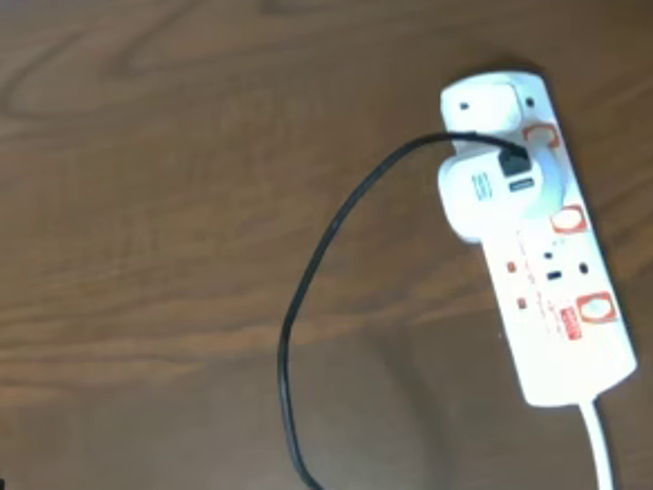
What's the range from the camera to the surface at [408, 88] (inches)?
20.0 in.
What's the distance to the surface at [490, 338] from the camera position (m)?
0.463 m.
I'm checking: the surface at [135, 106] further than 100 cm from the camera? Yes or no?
No.
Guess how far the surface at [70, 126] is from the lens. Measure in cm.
57.0 cm.
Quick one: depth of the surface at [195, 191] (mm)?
533 mm.
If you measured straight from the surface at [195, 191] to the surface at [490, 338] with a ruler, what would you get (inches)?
9.2 in.
